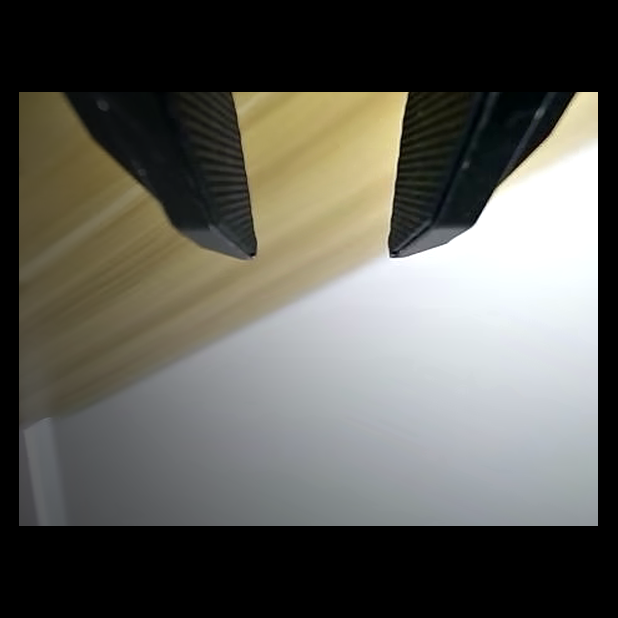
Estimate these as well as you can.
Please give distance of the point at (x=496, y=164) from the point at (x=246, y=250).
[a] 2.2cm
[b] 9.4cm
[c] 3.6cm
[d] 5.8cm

d

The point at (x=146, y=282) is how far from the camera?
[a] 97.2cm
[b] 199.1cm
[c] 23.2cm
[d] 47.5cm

d

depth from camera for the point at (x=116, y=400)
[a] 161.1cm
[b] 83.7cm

b

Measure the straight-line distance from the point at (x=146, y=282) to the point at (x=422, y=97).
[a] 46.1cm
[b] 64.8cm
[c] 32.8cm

a

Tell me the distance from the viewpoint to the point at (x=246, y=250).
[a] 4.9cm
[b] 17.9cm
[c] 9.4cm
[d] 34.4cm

c

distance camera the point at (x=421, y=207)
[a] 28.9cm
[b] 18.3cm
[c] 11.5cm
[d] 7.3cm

d

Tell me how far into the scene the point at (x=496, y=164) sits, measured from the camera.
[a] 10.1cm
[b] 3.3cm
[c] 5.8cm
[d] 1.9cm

c

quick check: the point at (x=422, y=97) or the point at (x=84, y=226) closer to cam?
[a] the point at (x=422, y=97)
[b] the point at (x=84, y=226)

a

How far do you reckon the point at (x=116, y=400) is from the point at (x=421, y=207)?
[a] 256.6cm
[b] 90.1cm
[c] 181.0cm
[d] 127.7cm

b

